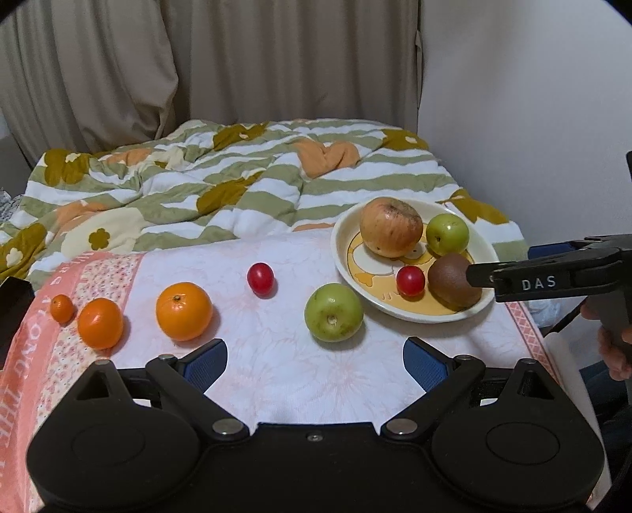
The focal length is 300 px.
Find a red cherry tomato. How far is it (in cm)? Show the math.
Position in the image: (411, 280)
Endpoints: (410, 265), (410, 296)
Apparent size = 296 − 265 = 31 px
Actual size ≈ 3.2 cm
Distance = focal length × actual size / apparent size = 300 × 3.2 / 31 = 31.0 cm
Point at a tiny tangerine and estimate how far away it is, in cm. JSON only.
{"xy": [62, 309], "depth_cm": 27.2}
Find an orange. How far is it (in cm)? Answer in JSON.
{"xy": [183, 307], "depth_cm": 25.4}
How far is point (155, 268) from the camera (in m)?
0.347
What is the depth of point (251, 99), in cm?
121.0
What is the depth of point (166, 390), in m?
0.075
